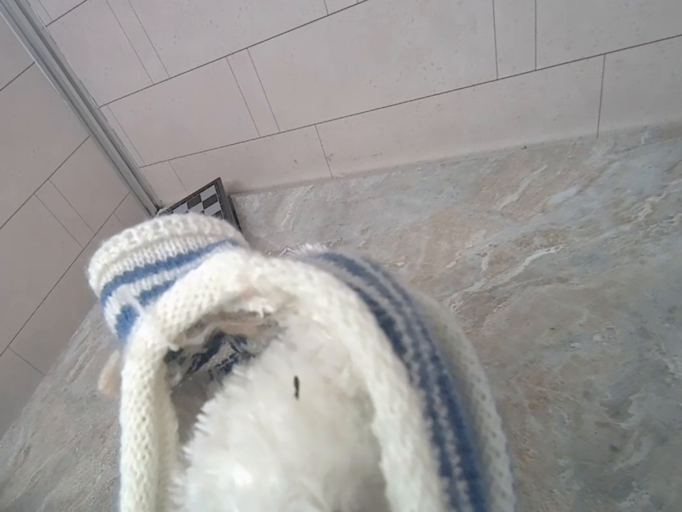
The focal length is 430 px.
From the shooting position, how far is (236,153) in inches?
29.14

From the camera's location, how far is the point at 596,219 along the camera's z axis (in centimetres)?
48.0

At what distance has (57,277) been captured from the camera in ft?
2.226

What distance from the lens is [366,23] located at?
22.37 inches

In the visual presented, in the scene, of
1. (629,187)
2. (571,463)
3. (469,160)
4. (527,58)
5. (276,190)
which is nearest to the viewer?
(571,463)

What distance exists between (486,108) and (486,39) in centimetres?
7.6

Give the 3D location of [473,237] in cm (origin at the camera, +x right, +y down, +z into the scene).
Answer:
(13.5, -1.4, 51.0)

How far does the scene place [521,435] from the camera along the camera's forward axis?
13.76 inches

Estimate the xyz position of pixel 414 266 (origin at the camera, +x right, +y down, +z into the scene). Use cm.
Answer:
(7.5, 1.5, 50.6)

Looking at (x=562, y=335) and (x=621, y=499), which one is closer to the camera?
(x=621, y=499)

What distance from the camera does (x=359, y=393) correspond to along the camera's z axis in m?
0.090

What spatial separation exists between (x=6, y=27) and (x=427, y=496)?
2.861 feet

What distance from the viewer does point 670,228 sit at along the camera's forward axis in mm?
448

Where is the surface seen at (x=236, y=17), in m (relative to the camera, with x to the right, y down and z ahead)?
(-0.146, -0.292, 0.596)

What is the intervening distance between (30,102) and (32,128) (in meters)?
0.040

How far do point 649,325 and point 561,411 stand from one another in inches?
3.82

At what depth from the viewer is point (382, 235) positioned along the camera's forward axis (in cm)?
55.8

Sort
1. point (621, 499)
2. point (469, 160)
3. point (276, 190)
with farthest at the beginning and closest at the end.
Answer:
point (276, 190)
point (469, 160)
point (621, 499)

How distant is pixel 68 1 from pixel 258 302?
767mm

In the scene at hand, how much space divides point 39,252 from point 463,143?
2.219ft

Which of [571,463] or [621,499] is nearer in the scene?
[621,499]

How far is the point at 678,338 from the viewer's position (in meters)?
0.376

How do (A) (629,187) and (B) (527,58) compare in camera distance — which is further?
(B) (527,58)
